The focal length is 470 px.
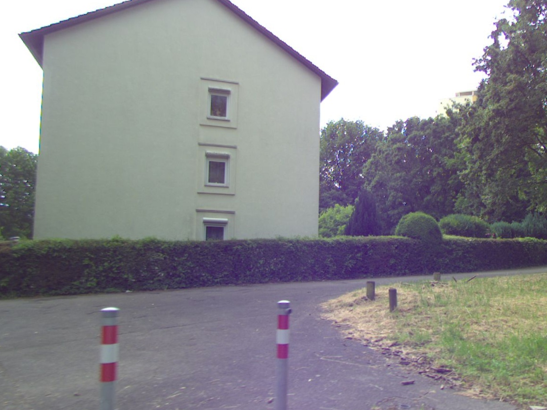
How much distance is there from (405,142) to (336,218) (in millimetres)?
10315

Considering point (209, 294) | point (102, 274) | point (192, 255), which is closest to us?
point (209, 294)

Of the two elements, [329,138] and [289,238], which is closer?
[289,238]

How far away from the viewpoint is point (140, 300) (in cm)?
1140

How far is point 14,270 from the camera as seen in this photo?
13586 mm

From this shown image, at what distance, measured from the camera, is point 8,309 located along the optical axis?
1044cm

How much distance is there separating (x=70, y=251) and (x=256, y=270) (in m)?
5.68

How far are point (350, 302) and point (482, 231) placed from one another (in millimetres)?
18230

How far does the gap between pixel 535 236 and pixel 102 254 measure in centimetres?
2503

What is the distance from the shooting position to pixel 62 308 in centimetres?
1036

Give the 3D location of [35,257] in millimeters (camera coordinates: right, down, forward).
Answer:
(-6539, 1430, 13826)

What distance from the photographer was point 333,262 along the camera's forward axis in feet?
57.1

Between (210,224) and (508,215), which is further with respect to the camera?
(508,215)

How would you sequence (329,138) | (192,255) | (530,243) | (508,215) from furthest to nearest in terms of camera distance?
(329,138) > (508,215) > (530,243) > (192,255)

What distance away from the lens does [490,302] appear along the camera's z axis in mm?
7807

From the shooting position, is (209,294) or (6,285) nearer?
(209,294)

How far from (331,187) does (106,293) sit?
53677 millimetres

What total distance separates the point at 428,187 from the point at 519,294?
38.0 m

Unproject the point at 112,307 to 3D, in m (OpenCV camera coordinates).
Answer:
(-3.35, 2.08, 10.20)

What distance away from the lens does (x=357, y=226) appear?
21002 mm

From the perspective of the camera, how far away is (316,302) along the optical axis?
33.5 ft

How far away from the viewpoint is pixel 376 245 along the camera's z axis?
60.6ft

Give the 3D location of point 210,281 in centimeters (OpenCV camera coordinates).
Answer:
(-201, 241, 1556)
